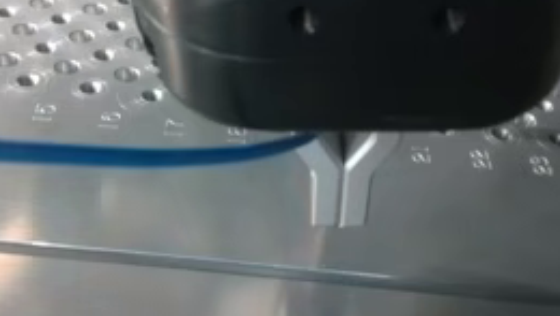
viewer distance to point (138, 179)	19 cm.
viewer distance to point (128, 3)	26 cm.
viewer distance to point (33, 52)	23 cm.
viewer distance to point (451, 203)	19 cm.
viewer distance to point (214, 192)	19 cm.
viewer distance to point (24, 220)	17 cm.
